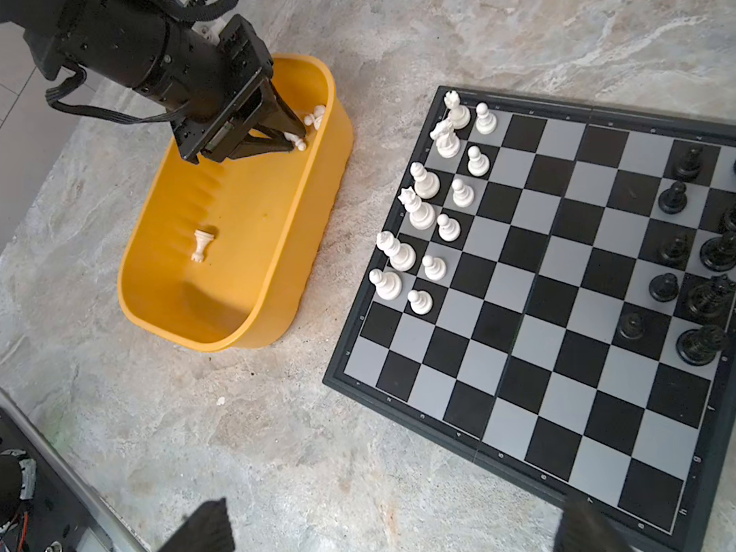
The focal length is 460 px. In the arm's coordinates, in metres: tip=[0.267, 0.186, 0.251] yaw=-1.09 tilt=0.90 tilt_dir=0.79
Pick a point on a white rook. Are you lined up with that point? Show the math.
White rook: at (201, 243)
Spot straight below the gripper: (516, 482)
Error right in the picture: about -0.284 m
Error up in the picture: about 0.201 m
Picture right, in the arm's axes = (cos(yaw), sin(yaw)) = (cos(-1.09), sin(-1.09)) = (0.462, -0.887)
Picture up, in the arm's axes = (-sin(yaw), cos(yaw)) = (0.887, 0.462)
Move = error right * picture right + error up * picture up = -0.284 * (0.462, -0.887) + 0.201 * (0.887, 0.462) = (0.047, 0.345) m
Goal = tip + move = (0.267, 0.186) + (0.047, 0.345) = (0.314, 0.531) m
Distance to move = sqrt(0.047^2 + 0.345^2) = 0.348 m
Lined up (within 0.02 m)? 0.348 >= 0.02, so no
